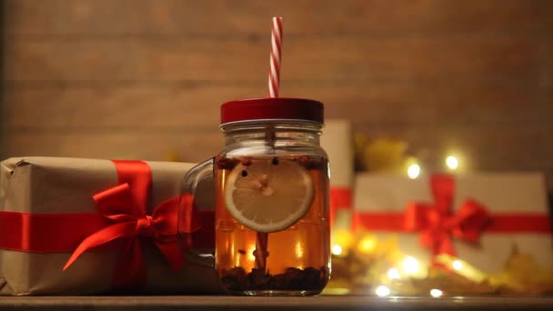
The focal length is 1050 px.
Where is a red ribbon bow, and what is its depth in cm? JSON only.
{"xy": [138, 223], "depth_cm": 70.1}
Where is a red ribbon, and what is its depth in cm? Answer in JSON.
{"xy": [450, 222], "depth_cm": 109.1}
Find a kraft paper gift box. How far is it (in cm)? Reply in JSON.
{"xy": [457, 220], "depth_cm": 109.1}
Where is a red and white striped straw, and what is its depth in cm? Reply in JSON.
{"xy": [272, 94], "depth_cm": 68.7}
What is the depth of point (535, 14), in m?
1.282
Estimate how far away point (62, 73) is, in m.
1.309
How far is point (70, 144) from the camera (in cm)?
129.6
